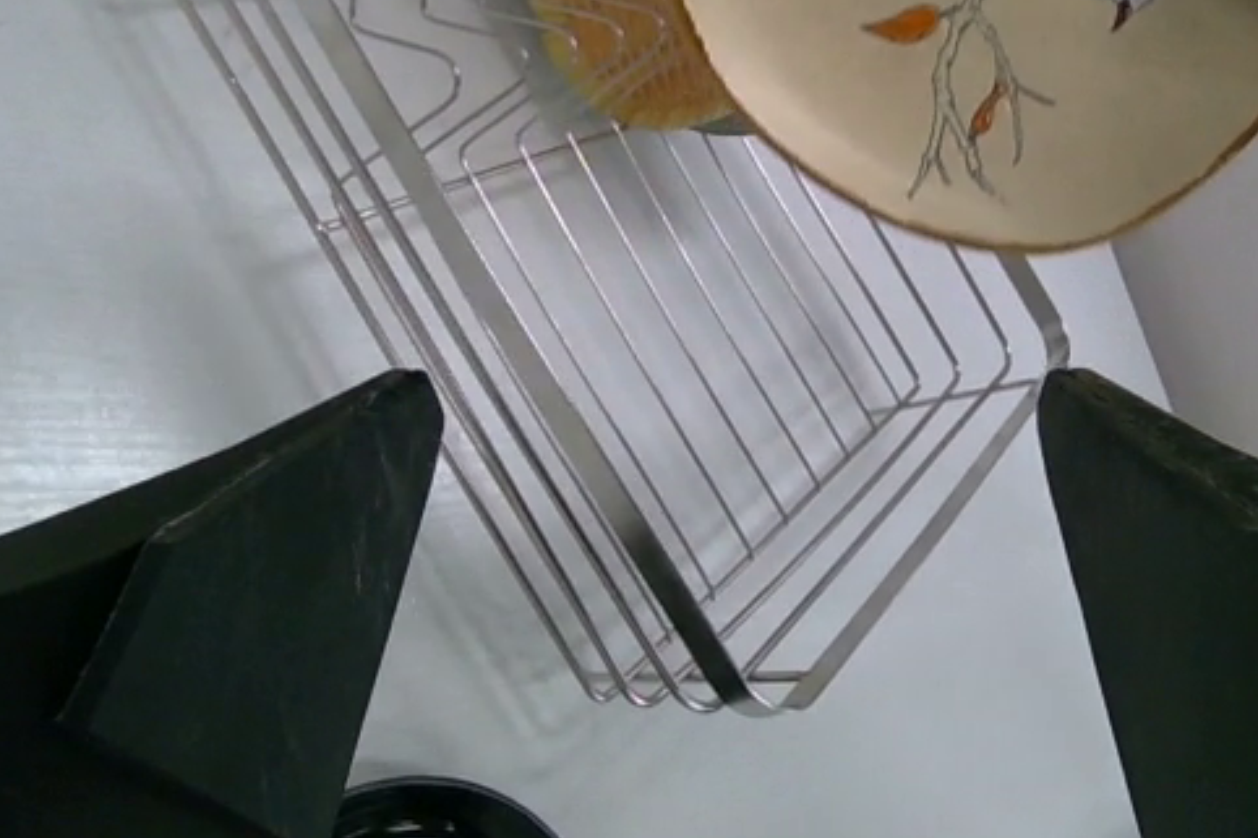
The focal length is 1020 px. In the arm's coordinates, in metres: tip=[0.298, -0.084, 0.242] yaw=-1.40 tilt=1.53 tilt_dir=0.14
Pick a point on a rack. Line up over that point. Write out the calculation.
Rack: pixel (638, 549)
Going straight down, the gripper lands at: (198, 689)
Offset right in the picture ≈ 0.080 m
Offset up in the picture ≈ 0.035 m
Picture right, in the arm's axes = (cos(yaw), sin(yaw)) = (cos(-1.40), sin(-1.40)) = (0.170, -0.985)
Picture up, in the arm's axes = (-sin(yaw), cos(yaw)) = (0.985, 0.170)
Move = offset right * picture right + offset up * picture up = 0.080 * (0.170, -0.985) + 0.035 * (0.985, 0.170) = (0.048, -0.073) m
Target = tip + move = (0.298, -0.084) + (0.048, -0.073) = (0.346, -0.157) m
Length of the move = sqrt(0.048^2 + (-0.073)^2) = 0.087 m
Lined up to begin with (within 0.02 m)? 0.087 >= 0.02, so no
